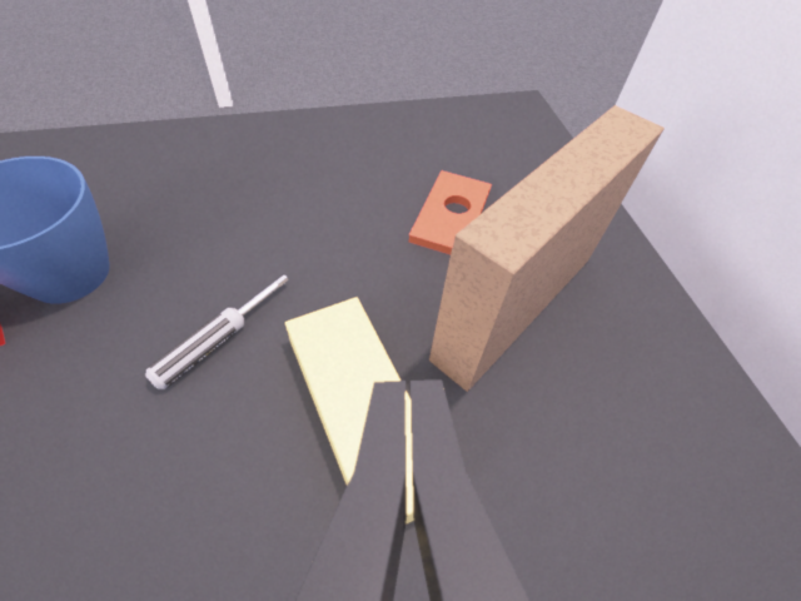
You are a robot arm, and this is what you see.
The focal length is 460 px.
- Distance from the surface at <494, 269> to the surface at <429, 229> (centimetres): 18.5
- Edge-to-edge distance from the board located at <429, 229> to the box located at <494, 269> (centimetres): 4.4
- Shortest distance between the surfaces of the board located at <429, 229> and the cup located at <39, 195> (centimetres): 23.7
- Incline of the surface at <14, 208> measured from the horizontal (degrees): 78
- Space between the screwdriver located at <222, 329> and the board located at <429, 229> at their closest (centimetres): 11.1
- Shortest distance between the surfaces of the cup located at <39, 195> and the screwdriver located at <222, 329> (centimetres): 9.2
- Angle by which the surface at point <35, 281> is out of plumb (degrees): 13
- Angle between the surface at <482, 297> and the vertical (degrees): 0
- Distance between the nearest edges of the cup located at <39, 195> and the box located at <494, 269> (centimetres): 24.8
